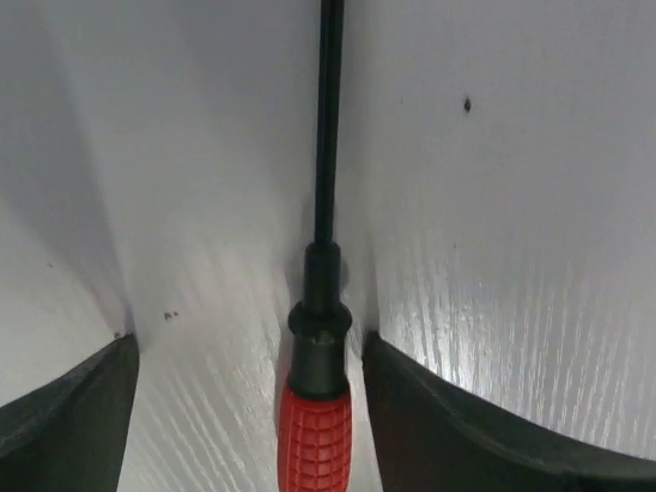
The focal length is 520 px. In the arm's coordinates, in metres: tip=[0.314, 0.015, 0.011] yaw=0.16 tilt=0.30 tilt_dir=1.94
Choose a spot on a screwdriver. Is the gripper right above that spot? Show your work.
Screwdriver: at (316, 418)
Spot straight below the gripper: (250, 344)
Offset right in the image ~ 0.020 m
Offset up in the image ~ -0.015 m
Image right, in the arm's axes = (cos(yaw), sin(yaw)) = (cos(0.16), sin(0.16)) = (0.987, 0.159)
Image up, in the arm's axes = (-sin(yaw), cos(yaw)) = (-0.159, 0.987)
Move = offset right * image right + offset up * image up = 0.020 * (0.987, 0.159) + (-0.015) * (-0.159, 0.987) = (0.022, -0.012) m
Goal = tip + move = (0.314, 0.015) + (0.022, -0.012) = (0.336, 0.003) m
Distance to move = sqrt(0.022**2 + (-0.012)**2) = 0.025 m
Lined up (within 0.02 m)? 0.025 >= 0.02, so no
